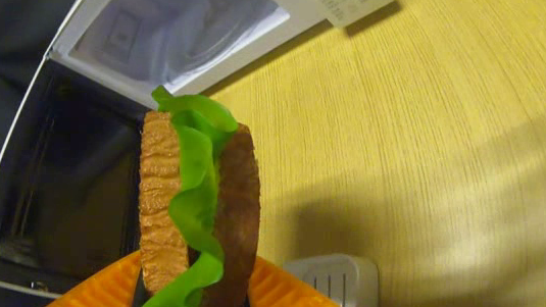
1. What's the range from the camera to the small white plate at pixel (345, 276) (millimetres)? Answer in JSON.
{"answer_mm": 221}
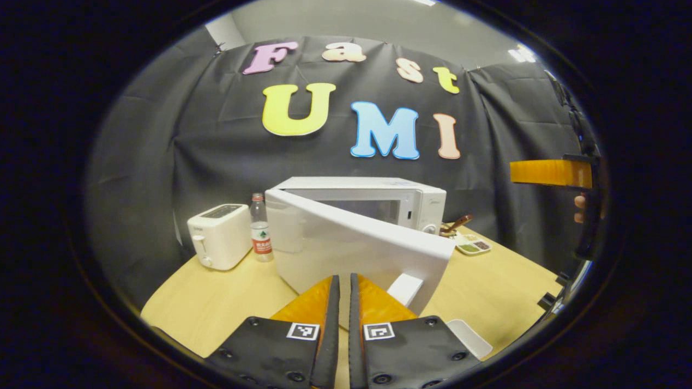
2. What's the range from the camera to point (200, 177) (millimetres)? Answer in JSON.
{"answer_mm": 619}
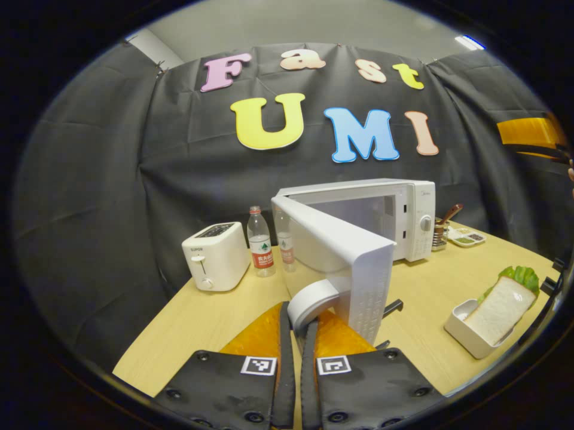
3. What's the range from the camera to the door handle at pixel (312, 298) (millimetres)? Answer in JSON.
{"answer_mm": 112}
